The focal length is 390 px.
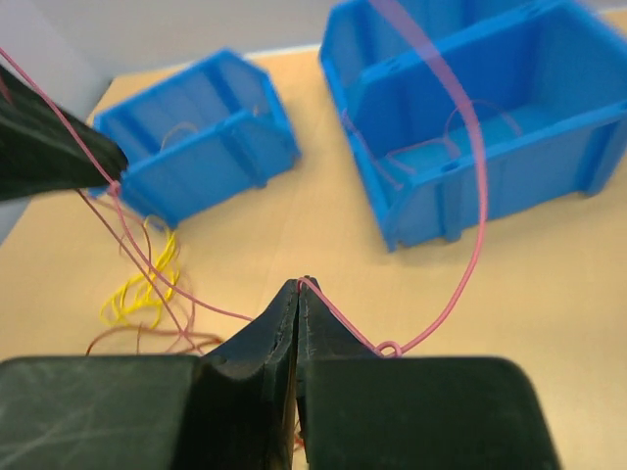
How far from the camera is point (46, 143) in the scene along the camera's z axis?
0.451 ft

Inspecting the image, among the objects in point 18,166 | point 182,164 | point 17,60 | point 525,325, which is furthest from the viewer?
point 17,60

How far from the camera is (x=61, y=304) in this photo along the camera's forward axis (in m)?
0.516

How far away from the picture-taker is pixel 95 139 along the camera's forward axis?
0.143m

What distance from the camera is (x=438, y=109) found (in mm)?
426

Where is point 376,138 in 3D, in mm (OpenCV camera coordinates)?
(70, -113, 440)

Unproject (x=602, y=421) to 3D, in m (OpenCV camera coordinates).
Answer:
(0.211, 0.135, 0.281)

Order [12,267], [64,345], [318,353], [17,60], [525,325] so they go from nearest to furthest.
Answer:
[318,353] → [525,325] → [64,345] → [12,267] → [17,60]

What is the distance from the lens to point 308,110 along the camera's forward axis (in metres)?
0.561

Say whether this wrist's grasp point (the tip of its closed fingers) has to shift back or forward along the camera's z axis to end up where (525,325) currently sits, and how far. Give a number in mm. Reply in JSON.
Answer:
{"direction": "forward", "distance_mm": 181}

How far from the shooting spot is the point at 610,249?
1.112ft

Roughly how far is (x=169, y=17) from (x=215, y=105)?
0.246 meters

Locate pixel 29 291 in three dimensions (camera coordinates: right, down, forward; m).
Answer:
(-0.410, 0.077, 0.549)

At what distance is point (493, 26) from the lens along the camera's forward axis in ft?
1.199

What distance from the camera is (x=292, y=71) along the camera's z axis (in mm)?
622

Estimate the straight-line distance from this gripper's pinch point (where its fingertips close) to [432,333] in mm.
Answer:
240

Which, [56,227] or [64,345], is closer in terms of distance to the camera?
[64,345]

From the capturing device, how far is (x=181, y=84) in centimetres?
50.9

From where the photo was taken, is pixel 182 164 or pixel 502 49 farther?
pixel 182 164

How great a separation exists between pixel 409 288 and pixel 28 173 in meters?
0.315

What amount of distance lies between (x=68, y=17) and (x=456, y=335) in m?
0.849

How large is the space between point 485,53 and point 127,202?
1.390 ft

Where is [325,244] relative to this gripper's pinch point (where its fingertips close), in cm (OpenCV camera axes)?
(1.7, -1.2, 28.5)

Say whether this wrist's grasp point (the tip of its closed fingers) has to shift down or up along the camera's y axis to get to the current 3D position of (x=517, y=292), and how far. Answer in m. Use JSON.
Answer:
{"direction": "down", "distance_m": 0.030}

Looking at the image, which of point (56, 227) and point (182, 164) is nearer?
point (182, 164)

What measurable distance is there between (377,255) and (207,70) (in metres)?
0.330

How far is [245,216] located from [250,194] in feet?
0.117
